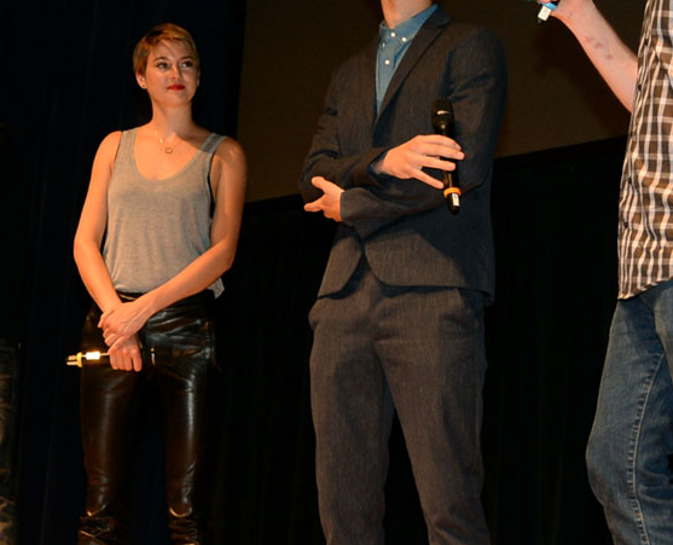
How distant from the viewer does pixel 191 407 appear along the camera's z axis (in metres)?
3.15

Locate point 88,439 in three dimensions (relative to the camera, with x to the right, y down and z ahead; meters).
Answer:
(-0.51, 0.35, 3.19)

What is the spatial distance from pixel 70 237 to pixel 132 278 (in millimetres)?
2245

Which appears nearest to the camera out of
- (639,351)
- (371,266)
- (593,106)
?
(639,351)

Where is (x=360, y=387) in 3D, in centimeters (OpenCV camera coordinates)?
(4, 20, 266)

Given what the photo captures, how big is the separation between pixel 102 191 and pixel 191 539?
78cm

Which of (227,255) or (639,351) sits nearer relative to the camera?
(639,351)

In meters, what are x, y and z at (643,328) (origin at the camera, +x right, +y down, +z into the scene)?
(0.44, 0.08, 2.14)

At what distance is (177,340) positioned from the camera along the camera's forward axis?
3.15 metres

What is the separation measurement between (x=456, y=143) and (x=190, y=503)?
106 centimetres

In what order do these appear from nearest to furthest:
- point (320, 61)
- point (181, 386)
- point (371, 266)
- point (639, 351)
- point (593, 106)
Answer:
1. point (639, 351)
2. point (371, 266)
3. point (181, 386)
4. point (593, 106)
5. point (320, 61)

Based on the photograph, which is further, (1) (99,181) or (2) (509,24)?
(2) (509,24)

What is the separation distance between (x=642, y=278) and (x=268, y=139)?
3.08 meters

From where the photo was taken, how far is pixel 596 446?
215 centimetres

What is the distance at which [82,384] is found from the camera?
3.25m

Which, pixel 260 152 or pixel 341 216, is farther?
pixel 260 152

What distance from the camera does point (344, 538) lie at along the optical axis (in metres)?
2.67

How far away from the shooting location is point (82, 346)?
3214 mm

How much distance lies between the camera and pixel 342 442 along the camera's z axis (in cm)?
267

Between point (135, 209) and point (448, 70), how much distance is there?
89 centimetres

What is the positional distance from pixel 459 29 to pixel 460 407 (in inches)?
27.2

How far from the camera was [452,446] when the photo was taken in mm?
2559

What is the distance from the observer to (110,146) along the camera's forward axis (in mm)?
3355
